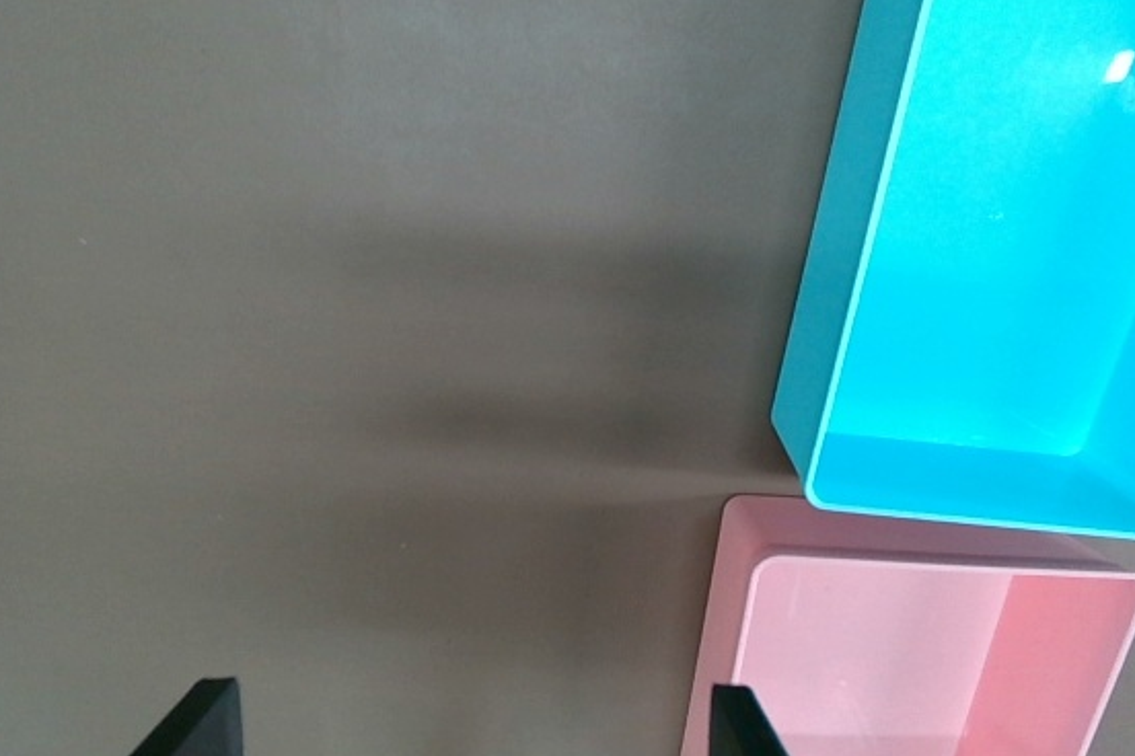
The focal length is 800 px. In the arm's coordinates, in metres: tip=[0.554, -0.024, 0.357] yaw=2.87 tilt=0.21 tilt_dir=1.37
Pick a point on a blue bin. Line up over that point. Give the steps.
Blue bin: at (839, 288)
Spot straight below the gripper: (503, 328)
Offset right in the image ~ 0.181 m
Offset up in the image ~ 0.036 m
Image right, in the arm's axes = (cos(yaw), sin(yaw)) = (cos(2.87), sin(2.87)) = (-0.963, 0.268)
Image up, in the arm's axes = (-sin(yaw), cos(yaw)) = (-0.268, -0.963)
Move = offset right * image right + offset up * image up = 0.181 * (-0.963, 0.268) + 0.036 * (-0.268, -0.963) = (-0.184, 0.014) m
Target = tip + move = (0.554, -0.024) + (-0.184, 0.014) = (0.370, -0.010) m
Distance to move = sqrt((-0.184)**2 + 0.014**2) = 0.185 m
Lined up already (within 0.02 m)? 0.185 >= 0.02, so no
